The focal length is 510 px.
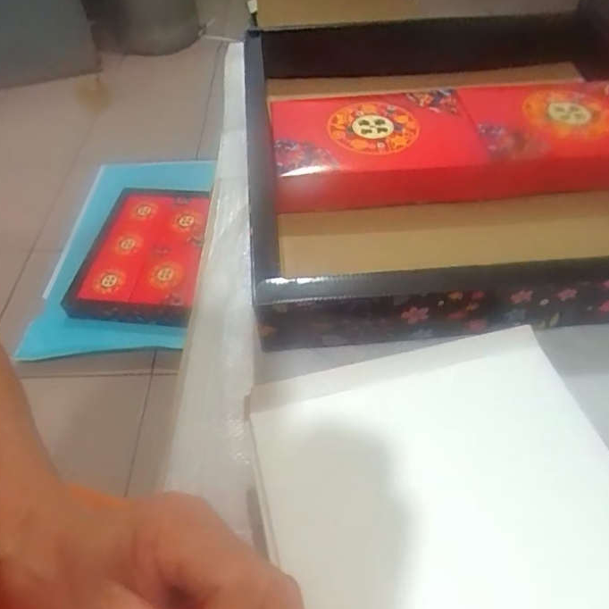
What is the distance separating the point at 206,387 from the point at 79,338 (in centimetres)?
95.5

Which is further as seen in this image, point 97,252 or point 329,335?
point 97,252

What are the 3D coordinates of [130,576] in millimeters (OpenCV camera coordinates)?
(-59, 93, 178)

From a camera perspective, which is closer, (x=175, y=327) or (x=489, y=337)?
(x=489, y=337)

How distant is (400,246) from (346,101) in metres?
0.169

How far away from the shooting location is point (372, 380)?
1.042ft

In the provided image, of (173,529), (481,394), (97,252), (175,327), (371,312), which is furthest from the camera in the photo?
(97,252)

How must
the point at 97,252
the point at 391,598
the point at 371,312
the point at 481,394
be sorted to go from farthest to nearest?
1. the point at 97,252
2. the point at 371,312
3. the point at 481,394
4. the point at 391,598

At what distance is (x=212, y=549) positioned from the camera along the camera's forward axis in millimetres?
173

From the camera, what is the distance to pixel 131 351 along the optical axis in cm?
118.1

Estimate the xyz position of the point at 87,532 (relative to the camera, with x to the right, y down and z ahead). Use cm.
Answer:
(-7.8, 8.2, 18.6)

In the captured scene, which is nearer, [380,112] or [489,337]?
[489,337]

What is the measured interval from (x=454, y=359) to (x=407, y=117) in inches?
11.18

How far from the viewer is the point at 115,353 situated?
3.909ft

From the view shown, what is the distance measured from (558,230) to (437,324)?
19.1 cm

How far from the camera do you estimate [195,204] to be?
142.4cm

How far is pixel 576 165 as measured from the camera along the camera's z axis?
1.537 feet

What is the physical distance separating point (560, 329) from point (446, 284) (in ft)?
0.387

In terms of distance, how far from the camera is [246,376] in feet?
1.241

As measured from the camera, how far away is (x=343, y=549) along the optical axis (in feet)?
0.884

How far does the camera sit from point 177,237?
4.585 ft

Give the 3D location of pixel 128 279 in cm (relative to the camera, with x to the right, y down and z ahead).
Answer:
(-44.2, -6.2, 128.5)

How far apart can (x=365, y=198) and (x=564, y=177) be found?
0.188 metres
